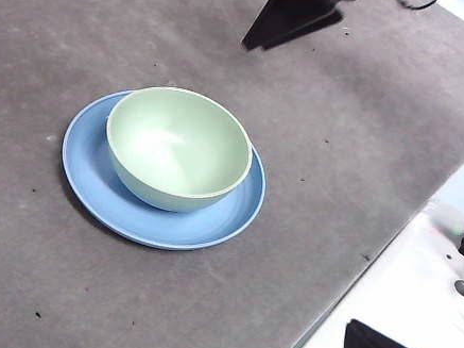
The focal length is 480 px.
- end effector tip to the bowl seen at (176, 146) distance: 16 inches
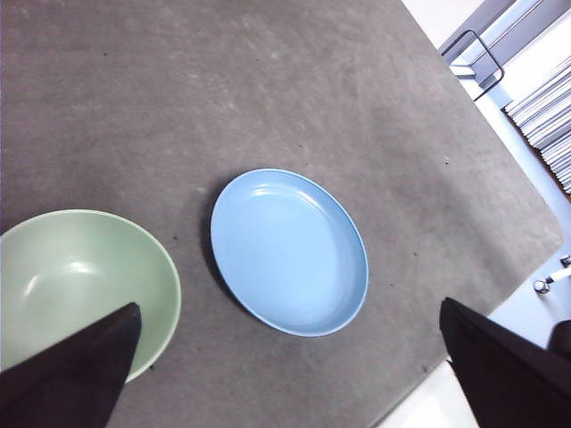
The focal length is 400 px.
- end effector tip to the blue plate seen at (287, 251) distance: 14 inches
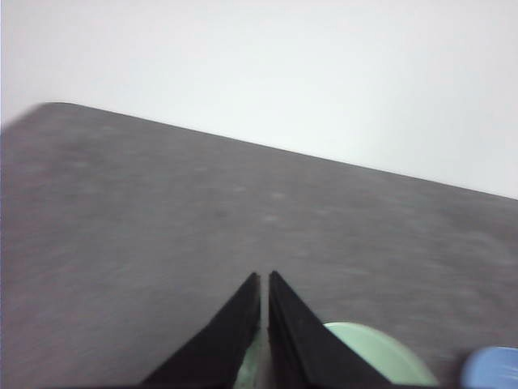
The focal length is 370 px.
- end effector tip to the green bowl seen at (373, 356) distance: 10 inches
